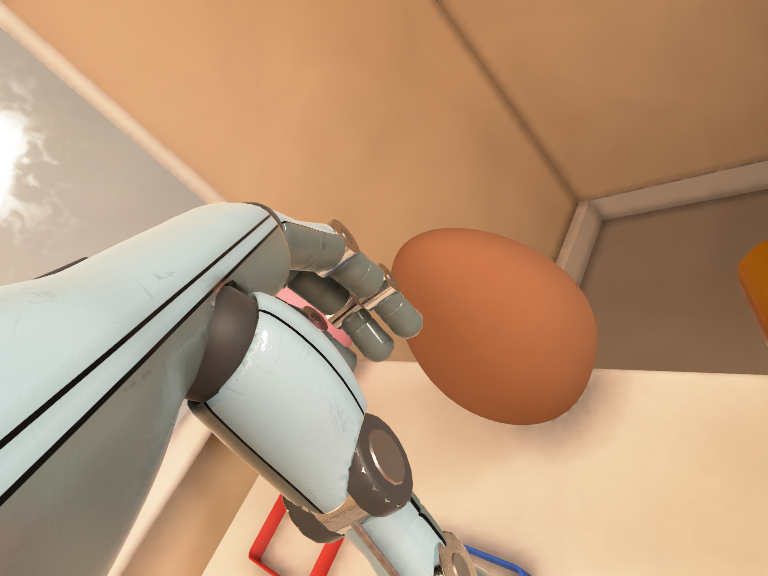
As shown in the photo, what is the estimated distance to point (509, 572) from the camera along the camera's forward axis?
458 millimetres

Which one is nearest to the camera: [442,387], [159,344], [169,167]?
[159,344]

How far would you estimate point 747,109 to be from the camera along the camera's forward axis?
4.447ft

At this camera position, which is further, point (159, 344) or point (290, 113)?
point (290, 113)

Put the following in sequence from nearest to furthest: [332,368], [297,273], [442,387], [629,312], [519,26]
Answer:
[332,368] < [297,273] < [442,387] < [519,26] < [629,312]

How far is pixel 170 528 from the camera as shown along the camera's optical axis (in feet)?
3.082

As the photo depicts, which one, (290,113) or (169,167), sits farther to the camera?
(290,113)

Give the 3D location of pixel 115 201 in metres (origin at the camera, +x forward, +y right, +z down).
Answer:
(0.830, -0.419, -0.135)

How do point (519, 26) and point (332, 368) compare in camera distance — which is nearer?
point (332, 368)

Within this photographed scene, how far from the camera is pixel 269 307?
0.361 ft

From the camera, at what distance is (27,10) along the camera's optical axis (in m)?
0.867

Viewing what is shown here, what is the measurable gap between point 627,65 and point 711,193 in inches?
19.39

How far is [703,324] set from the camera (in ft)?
4.481

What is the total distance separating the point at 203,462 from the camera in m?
0.985

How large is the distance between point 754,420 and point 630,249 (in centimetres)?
141.0

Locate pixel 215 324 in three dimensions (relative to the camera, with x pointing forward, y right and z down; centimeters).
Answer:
(10.2, -3.2, 0.7)

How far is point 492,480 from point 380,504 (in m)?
0.452

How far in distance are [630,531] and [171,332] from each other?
0.438m

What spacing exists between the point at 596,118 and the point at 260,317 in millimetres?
1681

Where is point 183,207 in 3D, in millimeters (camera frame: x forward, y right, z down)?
(895, -338, -136)

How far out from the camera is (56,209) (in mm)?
778

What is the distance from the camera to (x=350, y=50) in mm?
1286

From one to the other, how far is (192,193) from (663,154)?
1.349m
